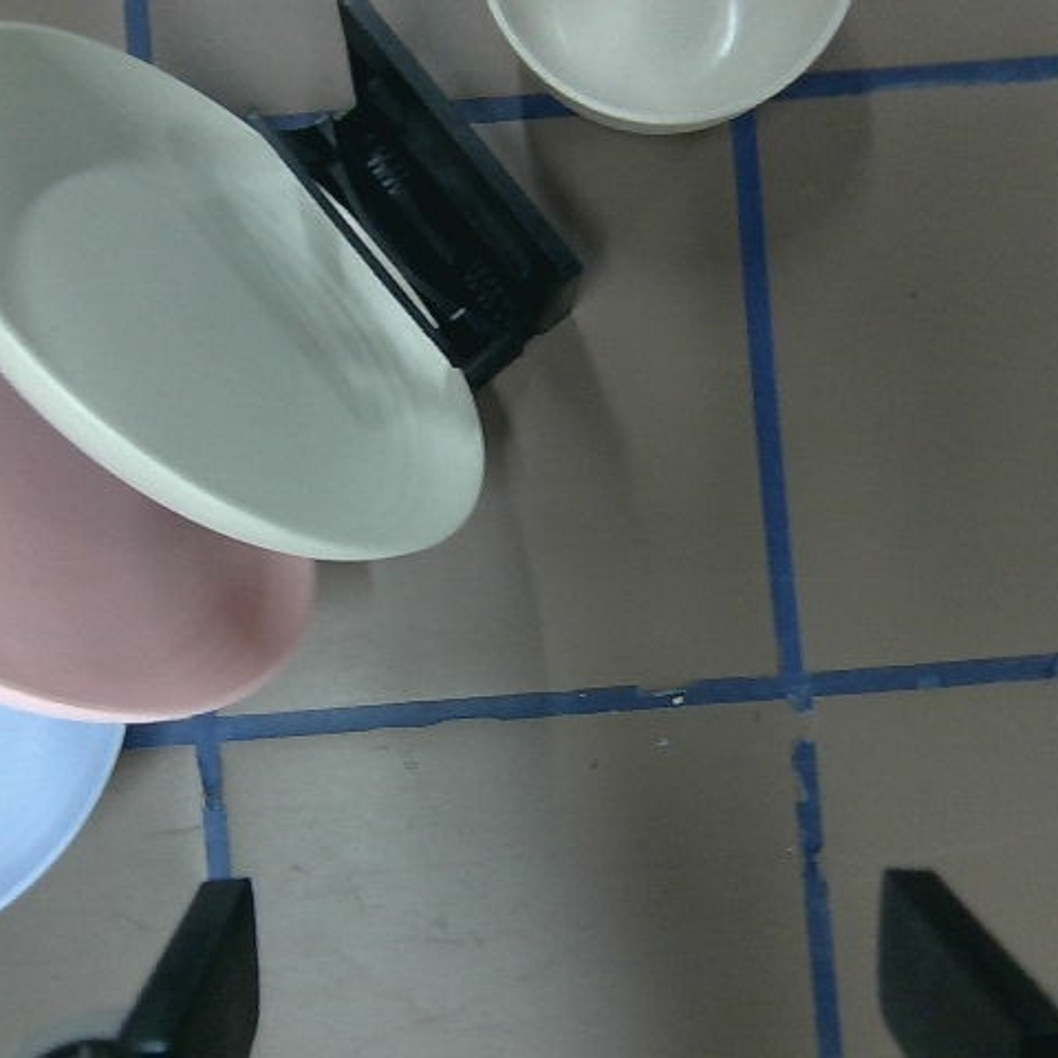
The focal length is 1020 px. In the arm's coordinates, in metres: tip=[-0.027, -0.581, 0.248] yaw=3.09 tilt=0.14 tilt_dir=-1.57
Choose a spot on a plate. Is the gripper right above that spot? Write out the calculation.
Plate: pixel (148, 274)
Going straight down, the gripper lands at: (522, 692)
Gap right in the picture ≈ -0.116 m
Gap up in the picture ≈ 0.146 m
Picture right, in the arm's axes = (cos(yaw), sin(yaw)) = (cos(3.09), sin(3.09)) = (-0.999, 0.052)
Picture up, in the arm's axes = (-sin(yaw), cos(yaw)) = (-0.052, -0.999)
Move = gap right · picture right + gap up · picture up = -0.116 · (-0.999, 0.052) + 0.146 · (-0.052, -0.999) = (0.108, -0.152) m
New position = tip + move = (-0.027, -0.581) + (0.108, -0.152) = (0.081, -0.733) m
Distance to move = √(0.108² + (-0.152)²) = 0.186 m
Lined up (within 0.02 m)? 0.186 ≥ 0.02, so no
